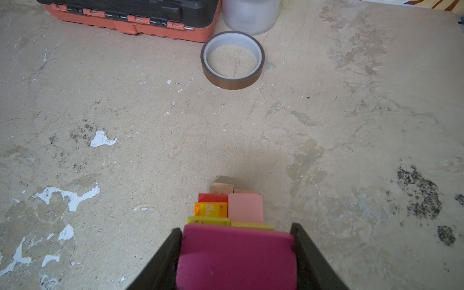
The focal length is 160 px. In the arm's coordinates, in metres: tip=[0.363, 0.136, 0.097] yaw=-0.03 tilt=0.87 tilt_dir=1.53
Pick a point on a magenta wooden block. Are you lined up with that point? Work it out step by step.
Magenta wooden block: at (236, 258)
Going straight down, the gripper lands at: (229, 237)
Gap right in the picture ≈ 0.003 m
Gap up in the picture ≈ -0.008 m
Picture right, in the arm's axes = (cos(yaw), sin(yaw)) = (cos(-0.03), sin(-0.03)) = (1.000, -0.030)
Picture up, in the arm's axes = (-sin(yaw), cos(yaw)) = (0.030, 1.000)
Move = gap right × picture right + gap up × picture up = 0.003 × (1.000, -0.030) + (-0.008) × (0.030, 1.000) = (0.003, -0.008) m
Goal = tip + move = (0.363, 0.136) + (0.003, -0.008) = (0.366, 0.128) m
Distance to move = √(0.003² + (-0.008)²) = 0.009 m
Lined up (within 0.02 m)? 0.009 < 0.02, so yes
